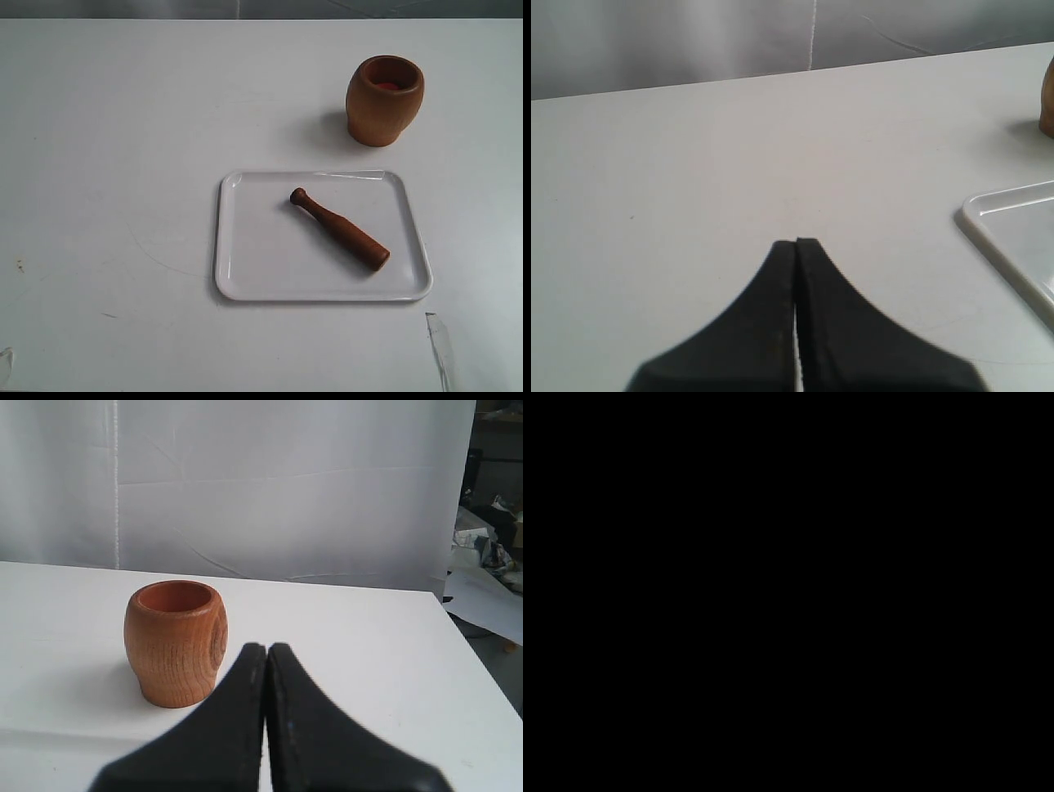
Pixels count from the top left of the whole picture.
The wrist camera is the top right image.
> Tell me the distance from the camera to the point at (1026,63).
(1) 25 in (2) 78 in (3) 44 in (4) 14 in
1
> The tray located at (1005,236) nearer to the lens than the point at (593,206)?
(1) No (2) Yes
2
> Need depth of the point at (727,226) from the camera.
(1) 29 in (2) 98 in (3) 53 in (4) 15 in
4
